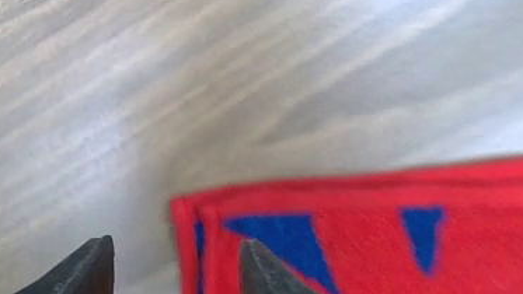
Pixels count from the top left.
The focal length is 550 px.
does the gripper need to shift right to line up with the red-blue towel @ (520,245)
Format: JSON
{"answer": true}

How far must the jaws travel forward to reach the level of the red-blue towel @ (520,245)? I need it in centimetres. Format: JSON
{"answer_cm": 2.7}

